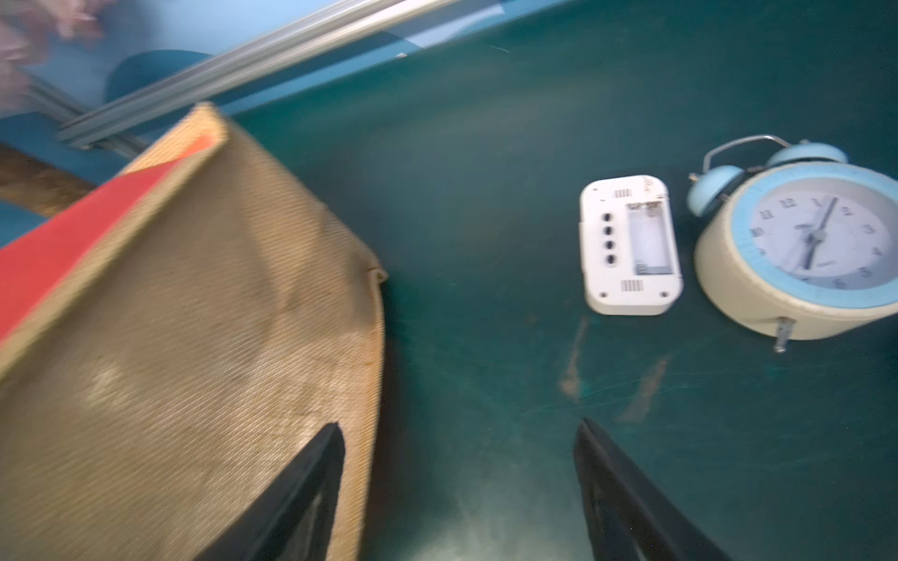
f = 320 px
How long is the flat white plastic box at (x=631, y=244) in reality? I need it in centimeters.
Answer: 9.1 centimeters
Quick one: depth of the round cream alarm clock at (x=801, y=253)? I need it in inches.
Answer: 6.5 inches
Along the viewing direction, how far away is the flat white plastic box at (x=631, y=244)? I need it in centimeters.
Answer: 21.0 centimeters
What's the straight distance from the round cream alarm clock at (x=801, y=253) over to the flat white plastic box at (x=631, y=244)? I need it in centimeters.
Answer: 7.8 centimeters
